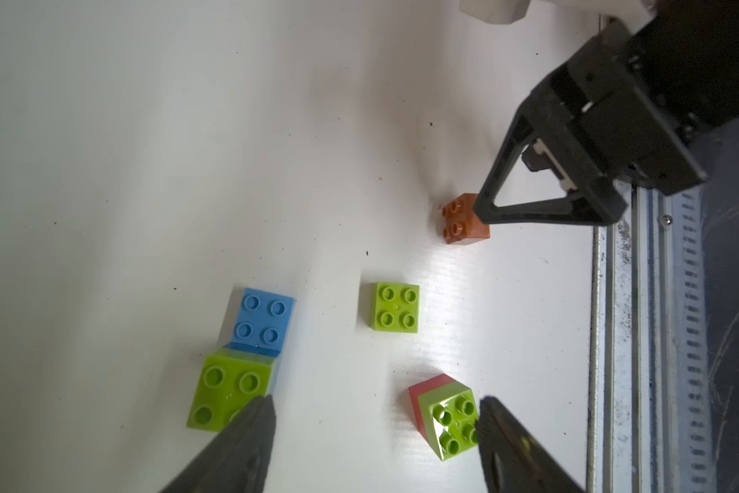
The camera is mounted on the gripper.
Operator: Forward gap along the gripper's axis between gripper tips and the lime square brick at [232, 389]? (in centimeters) A rough figure will do. Answer in JSON.
Robot: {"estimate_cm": 3}
Operator: am I lined up on the lime square brick at [232, 389] to within 3.1 cm
Answer in JSON.
Robot: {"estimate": false}
Operator: Still short of the blue brick at [262, 319] after the jaws advance 5 cm straight ahead? Answer in JSON.
Robot: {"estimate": true}
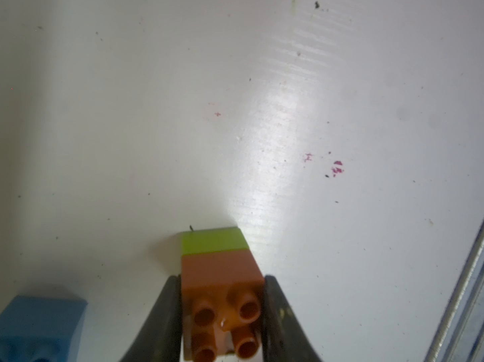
Operator: Forward gap along the gripper's axis between gripper tips and the lime brick at [213, 244]? (in centimeters) A rough figure will do. Answer in JSON.
Robot: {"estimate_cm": 1}
